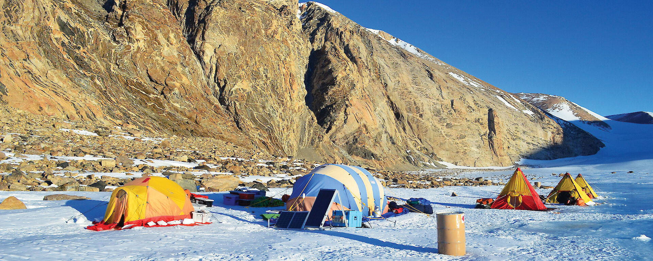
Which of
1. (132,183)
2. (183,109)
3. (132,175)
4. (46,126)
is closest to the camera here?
(132,183)

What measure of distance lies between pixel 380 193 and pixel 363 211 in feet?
3.93

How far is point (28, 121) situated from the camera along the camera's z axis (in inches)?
928

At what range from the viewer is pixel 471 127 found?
6888cm

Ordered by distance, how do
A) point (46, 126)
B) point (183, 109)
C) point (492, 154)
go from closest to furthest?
1. point (46, 126)
2. point (183, 109)
3. point (492, 154)

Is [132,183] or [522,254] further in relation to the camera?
[132,183]

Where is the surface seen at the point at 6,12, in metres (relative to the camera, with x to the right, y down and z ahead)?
(-21.55, -7.98, 27.53)

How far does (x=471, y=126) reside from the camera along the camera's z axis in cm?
6900

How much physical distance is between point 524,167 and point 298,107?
41646 millimetres

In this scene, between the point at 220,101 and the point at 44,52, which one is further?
the point at 220,101

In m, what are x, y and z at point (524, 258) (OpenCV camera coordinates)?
(3.44, 2.23, 7.11)

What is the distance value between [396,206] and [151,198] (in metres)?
7.86

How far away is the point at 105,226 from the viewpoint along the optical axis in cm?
940

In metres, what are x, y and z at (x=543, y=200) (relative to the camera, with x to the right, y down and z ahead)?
(9.08, 2.92, 17.09)

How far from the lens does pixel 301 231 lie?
9.76 meters

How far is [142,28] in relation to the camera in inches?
1403

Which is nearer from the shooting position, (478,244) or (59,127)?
(478,244)

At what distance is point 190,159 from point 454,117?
175 ft

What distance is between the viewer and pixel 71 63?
29.7 metres

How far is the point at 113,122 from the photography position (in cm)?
2856

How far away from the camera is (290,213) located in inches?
420

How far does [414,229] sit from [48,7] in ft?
105

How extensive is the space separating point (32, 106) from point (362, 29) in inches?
2325
